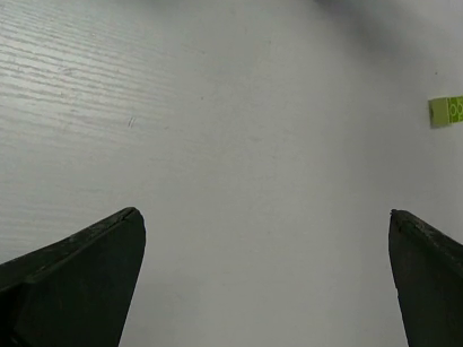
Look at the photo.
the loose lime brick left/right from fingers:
Right by 20 cm.
